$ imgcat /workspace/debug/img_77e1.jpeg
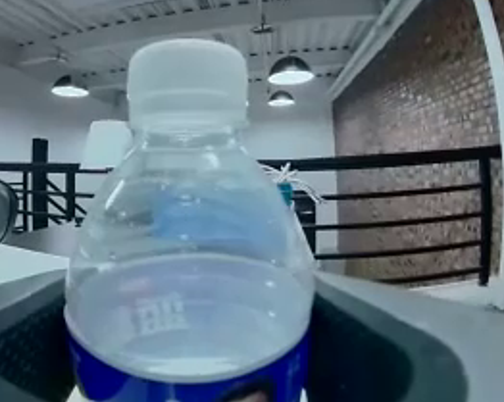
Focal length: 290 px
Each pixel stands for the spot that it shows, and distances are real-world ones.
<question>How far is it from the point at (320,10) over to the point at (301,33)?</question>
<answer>about 0.96 m</answer>
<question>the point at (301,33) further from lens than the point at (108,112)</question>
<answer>no</answer>
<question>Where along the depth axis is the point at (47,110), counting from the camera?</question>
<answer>about 3.86 m</answer>
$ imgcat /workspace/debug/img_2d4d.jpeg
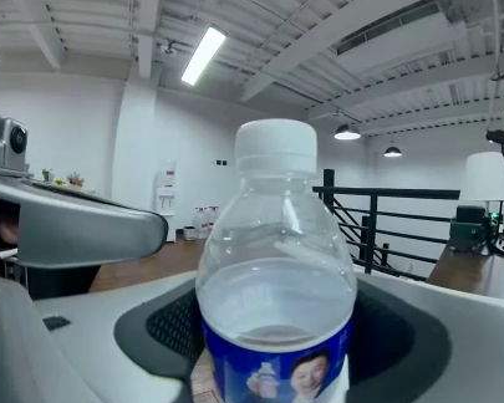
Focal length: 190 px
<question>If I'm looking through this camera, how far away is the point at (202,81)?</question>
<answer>about 2.85 m</answer>
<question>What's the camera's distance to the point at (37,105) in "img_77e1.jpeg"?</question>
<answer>about 3.63 m</answer>
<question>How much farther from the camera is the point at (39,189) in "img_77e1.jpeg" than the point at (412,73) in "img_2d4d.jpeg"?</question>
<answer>1.01 m</answer>
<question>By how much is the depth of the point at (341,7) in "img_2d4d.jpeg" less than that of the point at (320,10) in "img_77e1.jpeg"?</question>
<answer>1.62 m</answer>
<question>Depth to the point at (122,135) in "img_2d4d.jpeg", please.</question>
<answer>about 2.49 m</answer>
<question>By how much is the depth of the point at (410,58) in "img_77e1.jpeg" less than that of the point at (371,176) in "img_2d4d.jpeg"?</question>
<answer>2.61 m</answer>
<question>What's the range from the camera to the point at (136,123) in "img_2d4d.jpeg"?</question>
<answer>about 2.54 m</answer>
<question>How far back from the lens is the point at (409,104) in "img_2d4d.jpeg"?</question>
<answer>about 2.77 m</answer>
